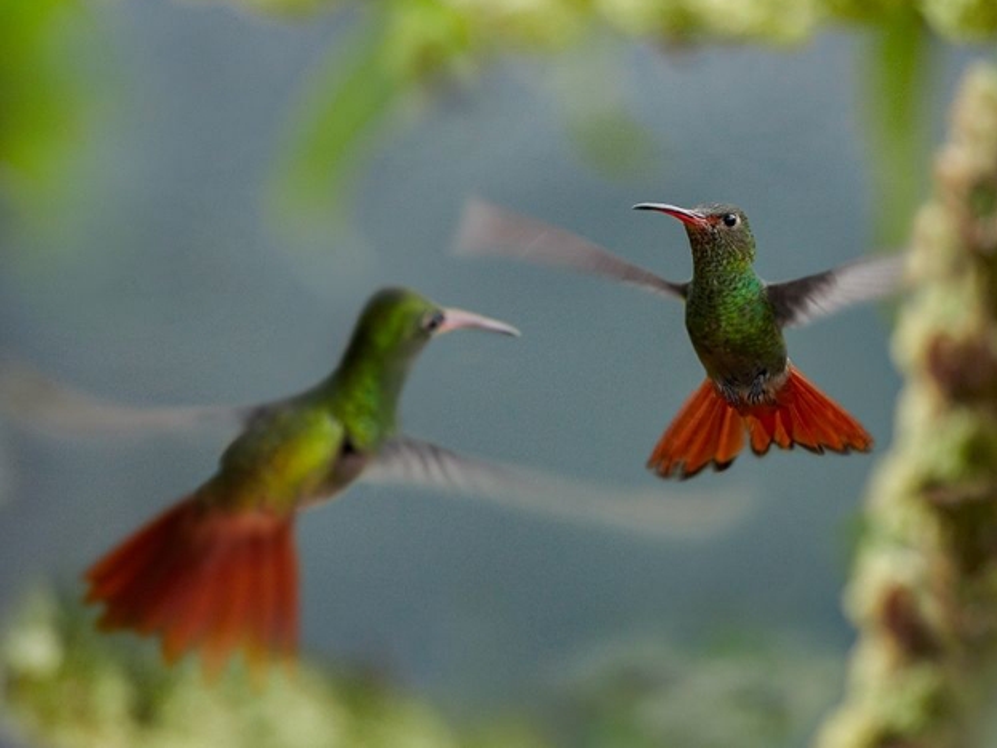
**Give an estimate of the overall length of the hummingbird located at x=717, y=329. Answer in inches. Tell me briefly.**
5 inches or so.

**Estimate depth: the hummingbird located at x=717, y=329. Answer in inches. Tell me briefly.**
The camera is 20 inches from the hummingbird located at x=717, y=329.

